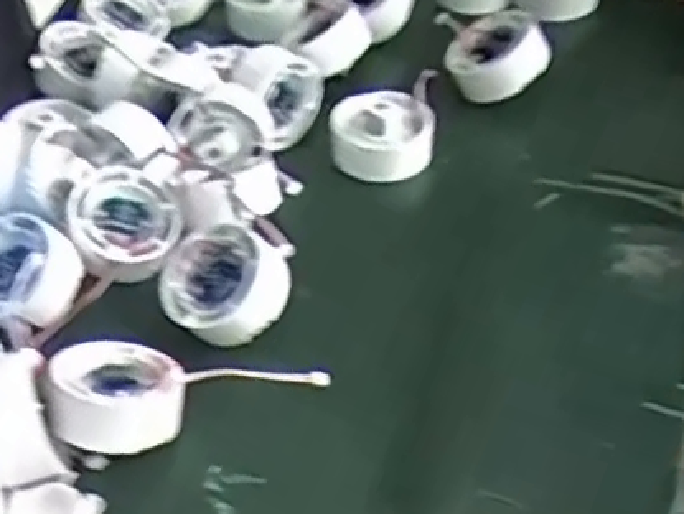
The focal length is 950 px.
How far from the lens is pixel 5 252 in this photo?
45.4 centimetres

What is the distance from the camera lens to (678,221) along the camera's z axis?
0.504m

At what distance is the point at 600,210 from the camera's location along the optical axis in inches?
20.08

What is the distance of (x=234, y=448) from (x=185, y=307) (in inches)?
2.93

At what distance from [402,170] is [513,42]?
0.104 metres

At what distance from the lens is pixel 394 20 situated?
2.127ft

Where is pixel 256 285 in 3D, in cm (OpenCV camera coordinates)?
(-3.8, 1.3, 42.6)

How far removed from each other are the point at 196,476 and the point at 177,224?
0.449 feet

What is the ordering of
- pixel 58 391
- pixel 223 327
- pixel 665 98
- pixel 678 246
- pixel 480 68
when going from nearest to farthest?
pixel 58 391, pixel 223 327, pixel 678 246, pixel 480 68, pixel 665 98

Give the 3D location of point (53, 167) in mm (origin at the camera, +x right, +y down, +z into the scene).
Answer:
(-150, -47, 494)

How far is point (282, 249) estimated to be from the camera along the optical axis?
433 millimetres

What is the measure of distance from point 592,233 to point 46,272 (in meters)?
0.274

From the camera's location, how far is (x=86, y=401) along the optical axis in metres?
0.378

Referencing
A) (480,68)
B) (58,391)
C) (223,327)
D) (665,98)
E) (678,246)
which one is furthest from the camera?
(665,98)

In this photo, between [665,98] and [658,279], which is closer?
[658,279]

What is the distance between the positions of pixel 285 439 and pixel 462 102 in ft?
0.846

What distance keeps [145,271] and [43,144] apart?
0.089 metres

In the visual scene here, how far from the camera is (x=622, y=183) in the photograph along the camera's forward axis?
52.1 cm

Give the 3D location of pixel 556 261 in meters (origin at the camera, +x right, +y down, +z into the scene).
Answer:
(0.110, 0.002, 0.496)

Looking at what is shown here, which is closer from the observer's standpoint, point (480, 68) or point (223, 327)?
point (223, 327)

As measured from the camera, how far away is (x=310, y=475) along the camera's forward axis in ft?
1.307

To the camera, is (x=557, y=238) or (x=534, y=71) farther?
(x=534, y=71)

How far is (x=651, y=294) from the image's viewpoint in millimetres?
466
